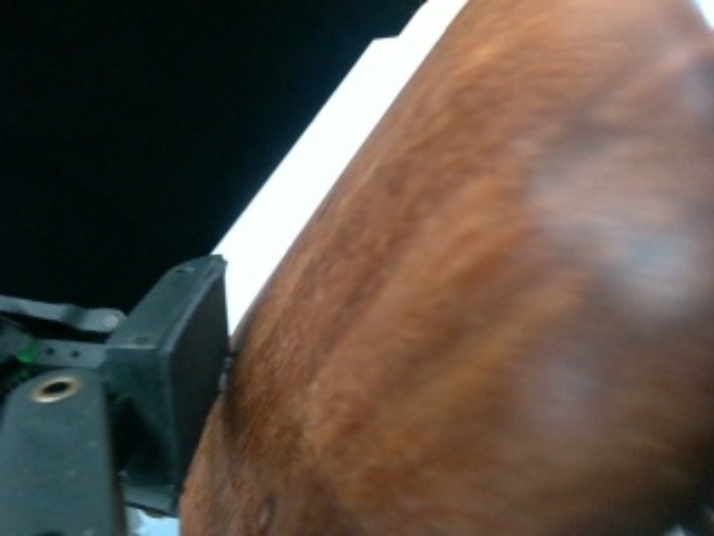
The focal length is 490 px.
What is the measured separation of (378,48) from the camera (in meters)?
0.543

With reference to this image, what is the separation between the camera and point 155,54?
1029 mm

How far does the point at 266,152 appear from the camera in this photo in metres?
1.273

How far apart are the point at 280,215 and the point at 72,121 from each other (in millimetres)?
768

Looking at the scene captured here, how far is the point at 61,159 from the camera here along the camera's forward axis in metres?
0.987

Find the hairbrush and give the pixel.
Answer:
(529, 278)

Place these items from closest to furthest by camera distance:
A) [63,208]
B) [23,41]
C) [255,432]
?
1. [255,432]
2. [23,41]
3. [63,208]

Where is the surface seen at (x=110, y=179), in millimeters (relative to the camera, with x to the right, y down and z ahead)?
(-556, -199, 1063)

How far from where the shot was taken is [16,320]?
0.174 m

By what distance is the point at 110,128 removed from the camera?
1.026m

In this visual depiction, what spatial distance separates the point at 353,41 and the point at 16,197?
0.919 meters

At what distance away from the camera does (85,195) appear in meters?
1.041

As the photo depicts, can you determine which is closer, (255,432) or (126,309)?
(255,432)

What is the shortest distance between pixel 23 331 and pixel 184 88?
105.2 centimetres

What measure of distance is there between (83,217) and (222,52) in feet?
1.623

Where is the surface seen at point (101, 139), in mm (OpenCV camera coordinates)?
(-555, -279, 1022)

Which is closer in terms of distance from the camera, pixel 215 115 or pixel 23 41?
pixel 23 41

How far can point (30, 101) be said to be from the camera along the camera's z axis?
91.7 centimetres
